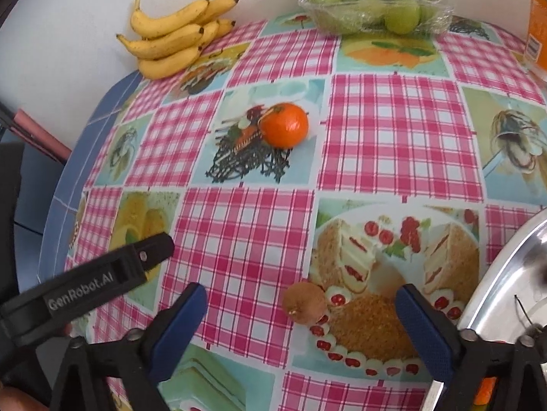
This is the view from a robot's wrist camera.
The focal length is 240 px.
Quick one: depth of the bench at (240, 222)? approx. 0.173 m
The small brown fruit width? approx. 0.024 m
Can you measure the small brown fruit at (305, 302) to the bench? approx. 0.081 m
